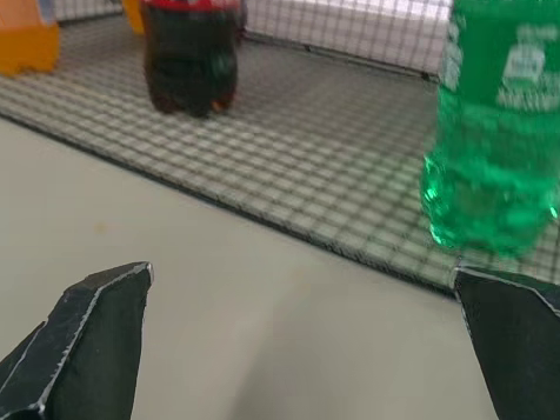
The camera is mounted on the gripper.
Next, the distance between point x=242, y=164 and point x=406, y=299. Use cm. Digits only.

12.4

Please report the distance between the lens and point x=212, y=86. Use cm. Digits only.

29.8

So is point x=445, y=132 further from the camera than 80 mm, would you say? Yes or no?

Yes.

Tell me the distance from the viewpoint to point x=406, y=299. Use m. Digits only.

0.187

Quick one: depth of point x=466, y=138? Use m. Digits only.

0.184

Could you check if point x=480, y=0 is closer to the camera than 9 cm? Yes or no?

No.

